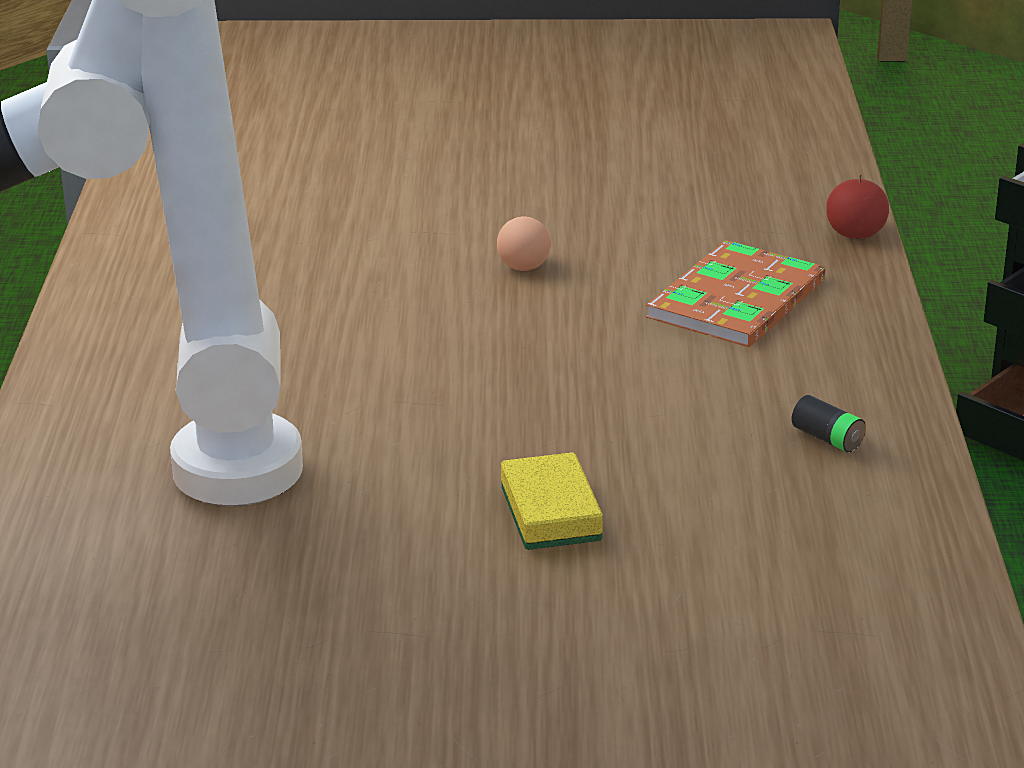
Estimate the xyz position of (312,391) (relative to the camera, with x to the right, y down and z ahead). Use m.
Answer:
(-0.191, 0.007, 2.124)

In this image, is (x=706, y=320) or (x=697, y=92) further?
(x=697, y=92)

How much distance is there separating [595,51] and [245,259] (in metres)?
1.098

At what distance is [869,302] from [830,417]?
0.948ft

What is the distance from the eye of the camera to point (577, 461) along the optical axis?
196.1 centimetres

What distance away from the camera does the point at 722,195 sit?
8.179 feet

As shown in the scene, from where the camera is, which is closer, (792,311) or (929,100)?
(792,311)

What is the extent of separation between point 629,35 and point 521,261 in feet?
2.317

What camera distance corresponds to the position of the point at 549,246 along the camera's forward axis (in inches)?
91.35

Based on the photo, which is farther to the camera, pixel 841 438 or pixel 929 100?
pixel 929 100

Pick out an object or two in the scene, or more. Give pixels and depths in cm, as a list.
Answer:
- book (736, 293): 225.8 cm
- ball (523, 243): 230.1 cm

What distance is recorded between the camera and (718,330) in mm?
2206

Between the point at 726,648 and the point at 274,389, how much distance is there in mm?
448

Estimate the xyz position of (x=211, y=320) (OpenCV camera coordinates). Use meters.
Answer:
(-0.254, -0.054, 1.882)

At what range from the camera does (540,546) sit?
189.0cm

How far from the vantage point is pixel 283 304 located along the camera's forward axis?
227.7 centimetres

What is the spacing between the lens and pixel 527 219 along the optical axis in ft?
7.595

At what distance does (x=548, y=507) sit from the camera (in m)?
1.897
